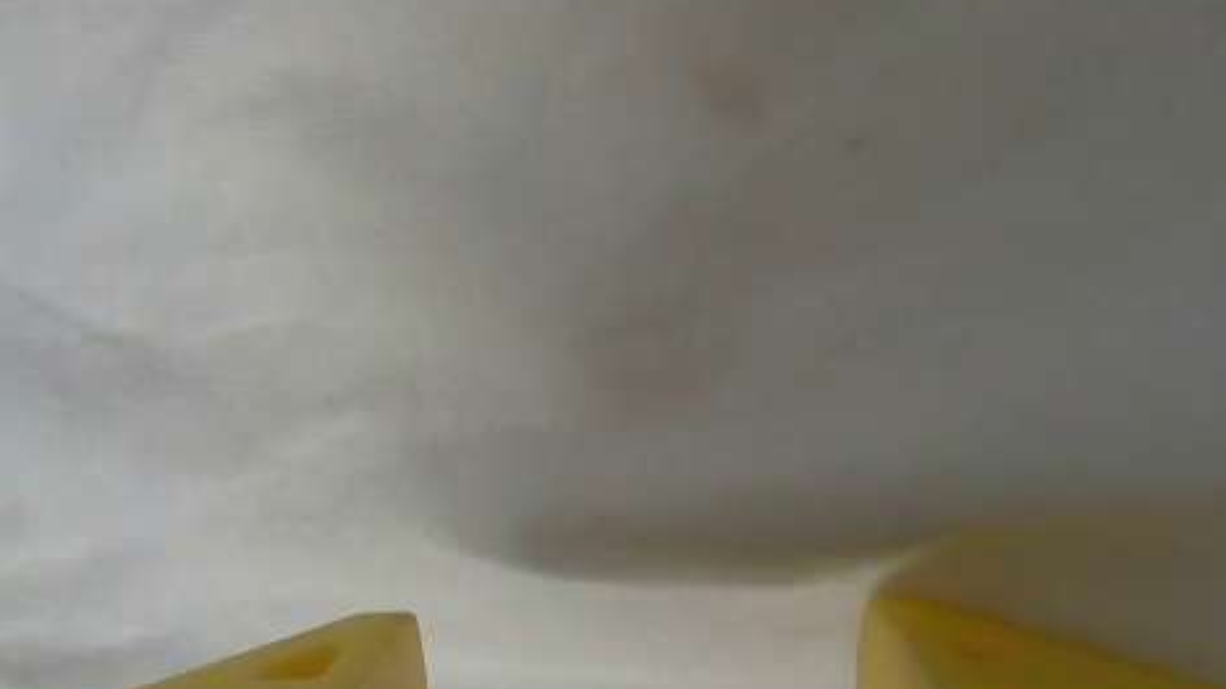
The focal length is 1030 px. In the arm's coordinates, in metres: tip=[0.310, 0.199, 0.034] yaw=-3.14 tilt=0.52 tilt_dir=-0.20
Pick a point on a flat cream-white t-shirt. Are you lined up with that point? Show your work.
Flat cream-white t-shirt: pixel (705, 161)
Where the gripper would land: (727, 543)
Offset right in the picture ≈ -0.003 m
Offset up in the picture ≈ 0.042 m
Picture right, in the arm's axes = (cos(yaw), sin(yaw)) = (cos(-3.14), sin(-3.14)) = (-1.000, -0.002)
Picture up, in the arm's axes = (-sin(yaw), cos(yaw)) = (0.002, -1.000)
Move = offset right × picture right + offset up × picture up = -0.003 × (-1.000, -0.002) + 0.042 × (0.002, -1.000) = (0.003, -0.042) m
Goal = tip + move = (0.310, 0.199) + (0.003, -0.042) = (0.313, 0.157) m
Length of the move = √(0.003² + (-0.042)²) = 0.042 m
Lined up (within 0.02 m)? 0.042 ≥ 0.02, so no
